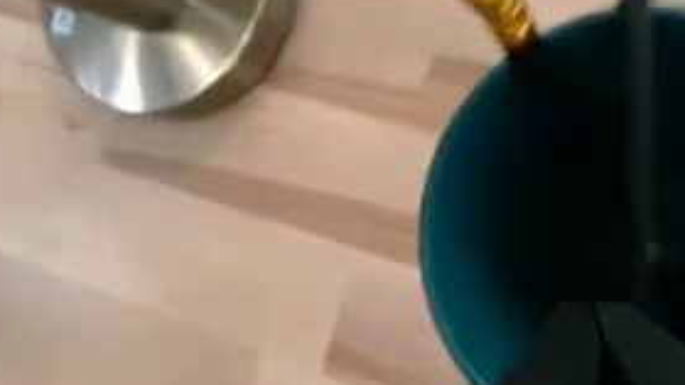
<question>distance from camera to the spot at (35, 383)?
a: 324 millimetres
b: 517 millimetres</question>
<answer>a</answer>
<question>Which has more distance from the camera: the spot at (592, 324) or the spot at (263, 231)?
a: the spot at (263, 231)
b: the spot at (592, 324)</question>
<answer>a</answer>
<question>What depth does the camera see the spot at (642, 334) at?
a: 11 millimetres
b: 44 millimetres
c: 87 millimetres
d: 22 millimetres</question>
<answer>c</answer>
<question>If I'm looking through this camera, how far away is the spot at (158, 165)?
a: 765 millimetres
b: 312 millimetres
c: 488 millimetres</question>
<answer>b</answer>
<question>The spot at (263, 231) and the spot at (642, 334): distance?
a: 44 millimetres
b: 74 millimetres
c: 125 millimetres
d: 211 millimetres</question>
<answer>d</answer>
<question>Find the depth of the spot at (327, 91).
a: 144 millimetres
b: 284 millimetres</question>
<answer>b</answer>
